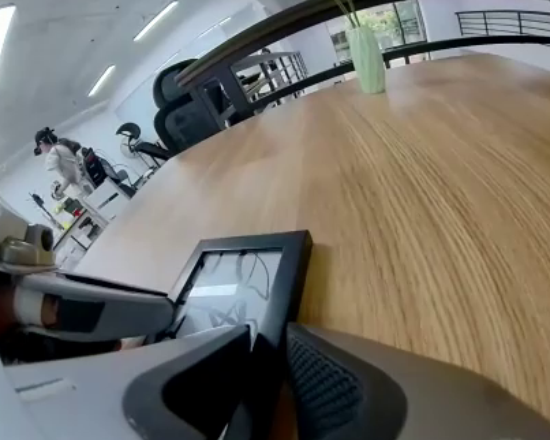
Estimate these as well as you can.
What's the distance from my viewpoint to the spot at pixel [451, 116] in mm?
approx. 191 millimetres
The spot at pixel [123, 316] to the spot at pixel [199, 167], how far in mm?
approx. 403 millimetres
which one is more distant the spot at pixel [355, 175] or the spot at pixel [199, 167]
the spot at pixel [199, 167]
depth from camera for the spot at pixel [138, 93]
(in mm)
approx. 4662 millimetres
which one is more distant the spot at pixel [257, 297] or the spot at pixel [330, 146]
the spot at pixel [330, 146]
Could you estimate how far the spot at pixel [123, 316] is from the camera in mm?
approx. 109 millimetres
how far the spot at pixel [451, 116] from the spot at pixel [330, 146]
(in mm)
approx. 158 millimetres
